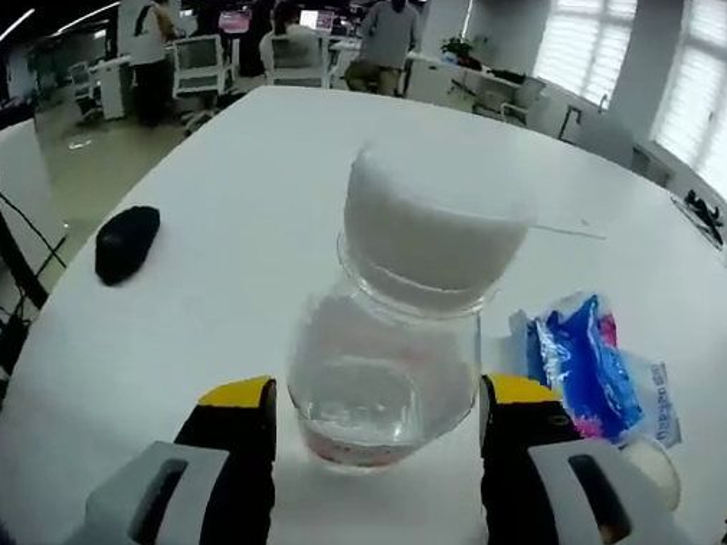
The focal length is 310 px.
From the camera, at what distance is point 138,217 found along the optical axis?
9.59 inches

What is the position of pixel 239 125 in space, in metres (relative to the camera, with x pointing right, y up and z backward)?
(-0.238, 0.271, -0.494)

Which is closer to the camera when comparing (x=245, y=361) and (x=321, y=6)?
(x=245, y=361)

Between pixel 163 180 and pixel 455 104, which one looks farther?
pixel 455 104

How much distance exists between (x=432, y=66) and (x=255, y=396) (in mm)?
3130

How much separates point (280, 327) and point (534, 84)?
3287 mm

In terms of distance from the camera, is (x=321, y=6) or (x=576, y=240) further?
(x=321, y=6)

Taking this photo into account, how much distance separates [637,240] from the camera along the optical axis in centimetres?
41.5

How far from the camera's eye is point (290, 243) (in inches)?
11.39

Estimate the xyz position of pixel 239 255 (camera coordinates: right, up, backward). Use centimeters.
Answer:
(-11.6, 1.4, -26.8)

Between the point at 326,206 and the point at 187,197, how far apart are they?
17.5 cm

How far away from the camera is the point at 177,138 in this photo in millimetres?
2075

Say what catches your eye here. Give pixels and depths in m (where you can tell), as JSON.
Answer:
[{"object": "smooth white table", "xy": [239, 233], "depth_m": 0.289}, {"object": "clear round plastic bottle", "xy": [390, 361]}]

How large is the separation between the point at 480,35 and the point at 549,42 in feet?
7.996

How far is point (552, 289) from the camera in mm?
290

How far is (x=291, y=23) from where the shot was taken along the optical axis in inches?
62.78

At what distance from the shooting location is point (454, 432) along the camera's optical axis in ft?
0.592

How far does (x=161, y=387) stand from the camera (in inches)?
6.67
